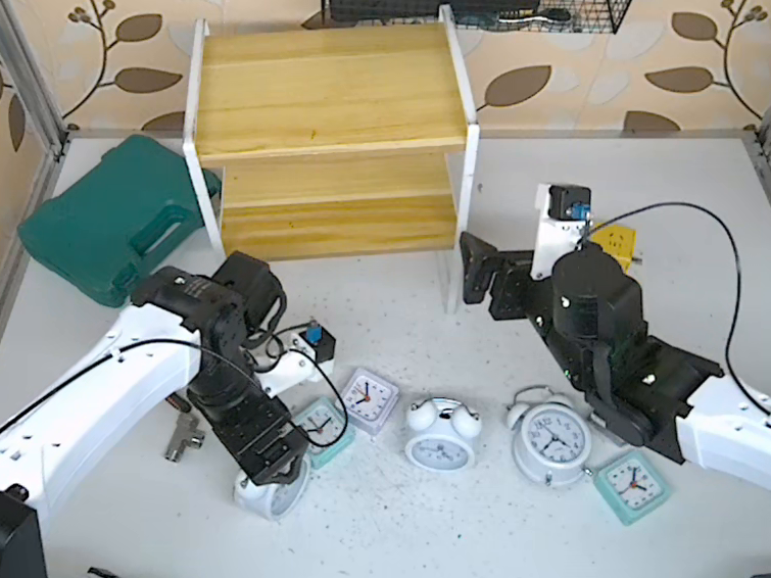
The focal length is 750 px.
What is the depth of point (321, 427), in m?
0.893
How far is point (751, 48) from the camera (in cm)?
113.4
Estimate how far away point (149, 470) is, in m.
0.880
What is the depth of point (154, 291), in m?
0.597
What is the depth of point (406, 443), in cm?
84.8
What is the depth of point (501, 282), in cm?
71.1
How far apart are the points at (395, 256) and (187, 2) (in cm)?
48.8
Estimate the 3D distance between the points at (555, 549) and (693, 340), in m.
0.343
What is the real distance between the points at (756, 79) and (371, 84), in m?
0.714
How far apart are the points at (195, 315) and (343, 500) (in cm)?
39.1
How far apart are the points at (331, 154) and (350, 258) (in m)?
0.188
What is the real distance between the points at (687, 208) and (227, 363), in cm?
42.5
